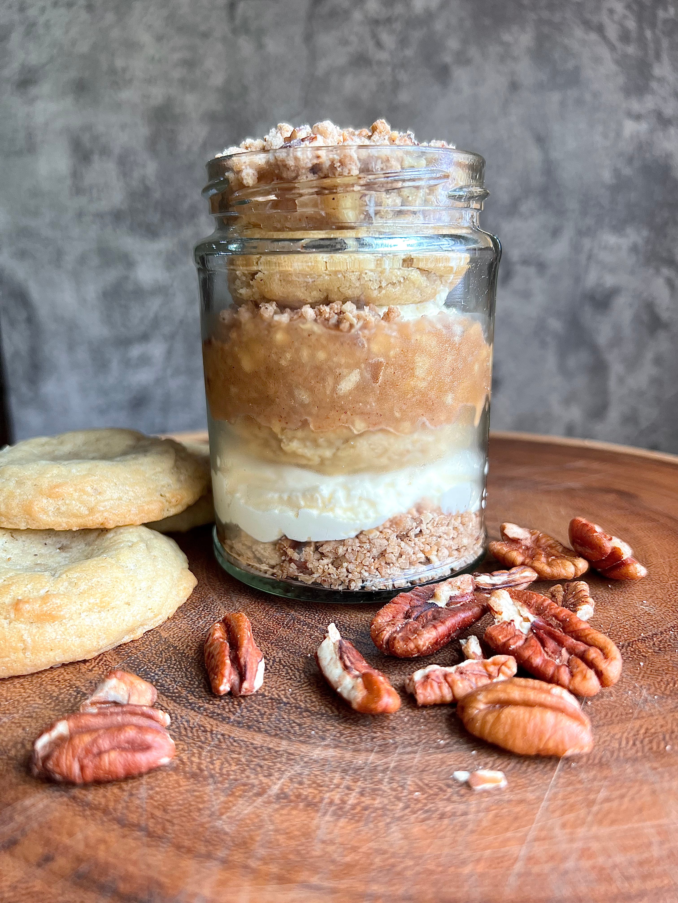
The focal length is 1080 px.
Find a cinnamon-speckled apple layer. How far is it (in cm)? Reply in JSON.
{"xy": [344, 368], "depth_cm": 24.7}
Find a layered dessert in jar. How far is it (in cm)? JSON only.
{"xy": [347, 357], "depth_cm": 24.6}
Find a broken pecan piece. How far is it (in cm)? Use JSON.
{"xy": [103, 745], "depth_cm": 20.8}
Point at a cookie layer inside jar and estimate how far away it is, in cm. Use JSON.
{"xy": [344, 278], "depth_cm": 24.2}
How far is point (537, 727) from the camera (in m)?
0.209
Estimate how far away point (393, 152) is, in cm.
23.9
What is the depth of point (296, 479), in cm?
26.0
